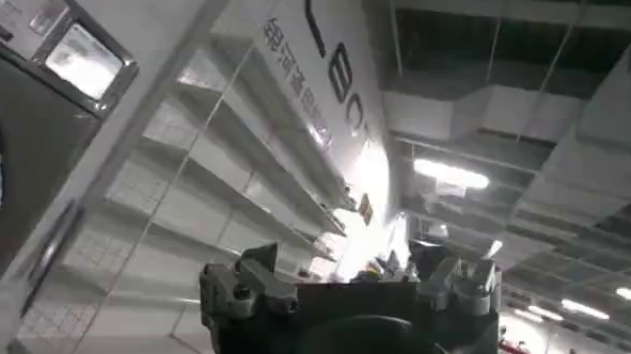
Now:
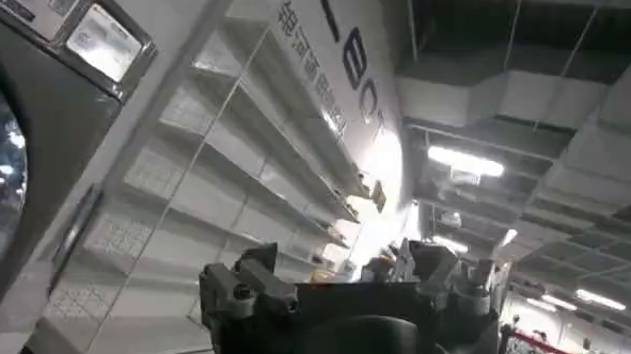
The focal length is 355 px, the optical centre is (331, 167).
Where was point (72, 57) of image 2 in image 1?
[50, 75]
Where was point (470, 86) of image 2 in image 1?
[453, 101]
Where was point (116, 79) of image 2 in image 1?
[97, 97]
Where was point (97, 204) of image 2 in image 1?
[77, 220]
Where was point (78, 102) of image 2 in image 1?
[56, 120]
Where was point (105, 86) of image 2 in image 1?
[84, 104]
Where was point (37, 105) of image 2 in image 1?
[14, 122]
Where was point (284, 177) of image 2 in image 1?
[270, 191]
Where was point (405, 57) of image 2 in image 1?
[390, 72]
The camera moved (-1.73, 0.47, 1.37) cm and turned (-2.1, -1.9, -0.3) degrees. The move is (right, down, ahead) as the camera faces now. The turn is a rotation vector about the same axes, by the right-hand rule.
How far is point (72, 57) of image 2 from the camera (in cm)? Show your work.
Same point in image 1: (50, 75)
Lens distortion: small
Without the rotation = (50, 75) rotated by (2.1, 1.9, 0.3) degrees = (66, 62)
Shift in x = 66 − 72 = -6 px, too small to triangulate
Depth by eye ≈ 54.3 cm
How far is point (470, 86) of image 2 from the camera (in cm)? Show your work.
Same point in image 1: (453, 101)
Lens distortion: small
Without the rotation = (453, 101) rotated by (2.1, 1.9, 0.3) degrees = (468, 87)
Shift in x = 468 − 470 = -2 px, too small to triangulate
Depth by eye ≈ 432.0 cm
